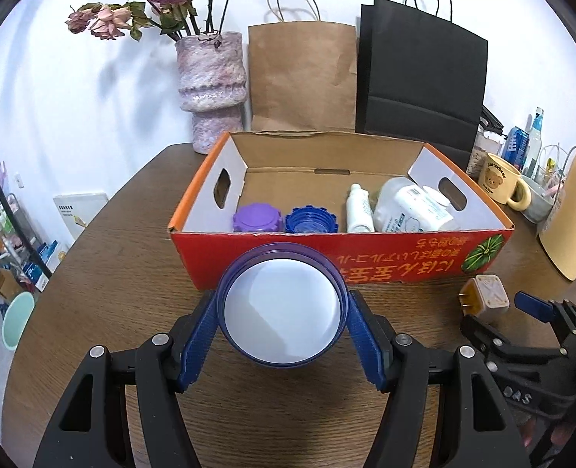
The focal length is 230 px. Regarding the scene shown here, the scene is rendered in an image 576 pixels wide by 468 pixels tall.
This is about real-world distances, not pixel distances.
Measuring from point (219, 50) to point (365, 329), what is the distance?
1.377 ft

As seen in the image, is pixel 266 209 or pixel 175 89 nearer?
pixel 266 209

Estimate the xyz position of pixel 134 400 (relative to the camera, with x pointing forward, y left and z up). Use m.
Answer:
(0.111, 0.112, -0.125)

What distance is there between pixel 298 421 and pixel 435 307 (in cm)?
15.5

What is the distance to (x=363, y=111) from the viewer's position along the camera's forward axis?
1.178ft

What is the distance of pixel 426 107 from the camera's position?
0.32 metres

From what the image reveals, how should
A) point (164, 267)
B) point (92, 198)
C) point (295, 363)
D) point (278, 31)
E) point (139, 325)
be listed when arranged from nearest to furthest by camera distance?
point (295, 363)
point (139, 325)
point (164, 267)
point (278, 31)
point (92, 198)

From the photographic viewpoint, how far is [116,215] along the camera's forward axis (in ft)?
0.91

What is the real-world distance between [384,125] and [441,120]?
0.399 feet

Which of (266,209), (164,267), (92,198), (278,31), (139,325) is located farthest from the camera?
(92,198)

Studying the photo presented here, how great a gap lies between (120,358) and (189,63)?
413 mm

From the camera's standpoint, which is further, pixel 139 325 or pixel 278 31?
pixel 278 31

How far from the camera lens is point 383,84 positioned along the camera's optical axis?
31.1cm

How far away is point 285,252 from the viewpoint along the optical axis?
0.402 ft

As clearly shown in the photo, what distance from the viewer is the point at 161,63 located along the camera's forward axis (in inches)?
14.67

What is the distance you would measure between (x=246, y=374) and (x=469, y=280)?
211 mm

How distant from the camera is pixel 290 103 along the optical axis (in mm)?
389

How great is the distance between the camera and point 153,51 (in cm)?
34.8

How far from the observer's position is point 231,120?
39.4 centimetres

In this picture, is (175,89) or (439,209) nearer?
(439,209)

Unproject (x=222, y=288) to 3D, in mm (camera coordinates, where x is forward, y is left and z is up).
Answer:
(112, 33, -27)

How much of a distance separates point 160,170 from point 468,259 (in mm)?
487

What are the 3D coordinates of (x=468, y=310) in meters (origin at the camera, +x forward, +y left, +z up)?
(0.161, -0.169, -0.071)
